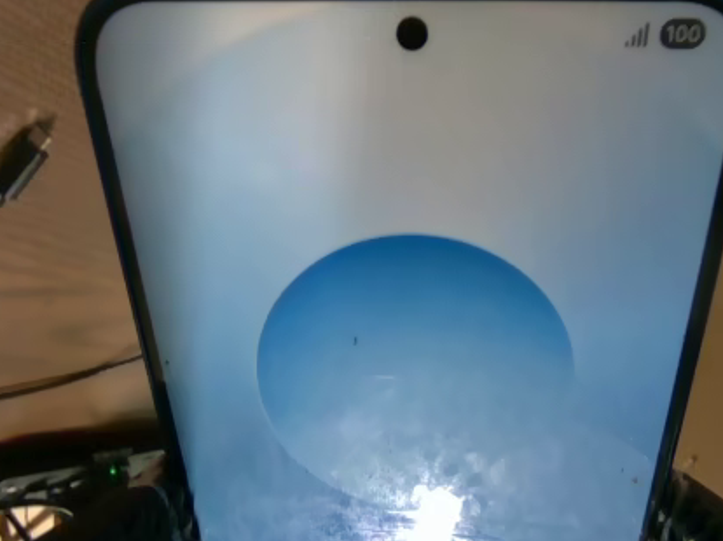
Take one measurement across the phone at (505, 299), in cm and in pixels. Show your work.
Physical span ≈ 7.4 cm
Edge pixels: (131, 299), (709, 299)
Span in pixels = 709 − 131 = 578 px
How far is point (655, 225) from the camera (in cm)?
6.7
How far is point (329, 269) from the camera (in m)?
0.070
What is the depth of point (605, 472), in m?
0.081
